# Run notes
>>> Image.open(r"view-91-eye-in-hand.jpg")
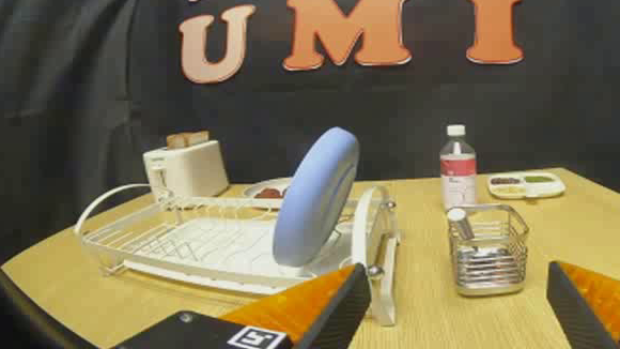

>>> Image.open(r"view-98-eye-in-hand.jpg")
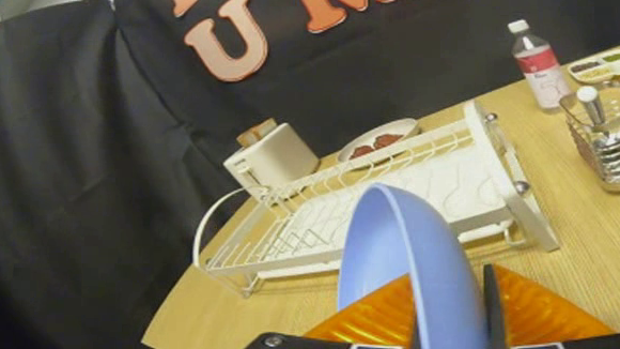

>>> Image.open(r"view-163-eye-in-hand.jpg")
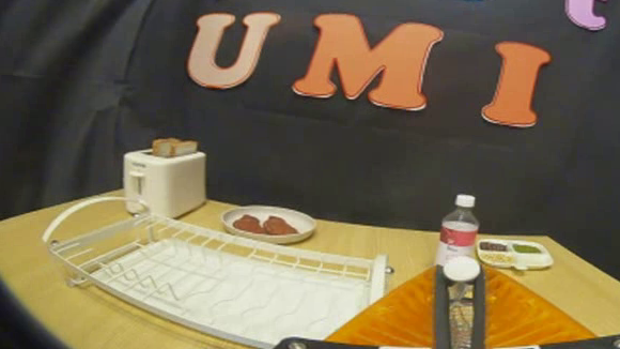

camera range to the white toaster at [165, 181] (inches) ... 27.9
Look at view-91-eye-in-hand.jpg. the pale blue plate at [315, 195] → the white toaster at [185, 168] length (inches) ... 21.2
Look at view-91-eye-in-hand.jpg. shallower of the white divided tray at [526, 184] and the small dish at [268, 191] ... white divided tray
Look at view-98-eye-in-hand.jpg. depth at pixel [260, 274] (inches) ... 20.5
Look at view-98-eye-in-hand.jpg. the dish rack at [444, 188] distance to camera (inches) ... 16.1
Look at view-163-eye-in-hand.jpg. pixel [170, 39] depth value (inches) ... 39.5
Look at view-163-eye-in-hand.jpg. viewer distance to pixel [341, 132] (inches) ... 34.5
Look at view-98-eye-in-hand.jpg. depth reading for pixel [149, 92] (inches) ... 46.2
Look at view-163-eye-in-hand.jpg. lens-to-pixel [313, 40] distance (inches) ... 34.8
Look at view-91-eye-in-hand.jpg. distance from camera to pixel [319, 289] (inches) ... 5.4
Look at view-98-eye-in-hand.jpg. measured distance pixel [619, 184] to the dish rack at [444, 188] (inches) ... 8.6
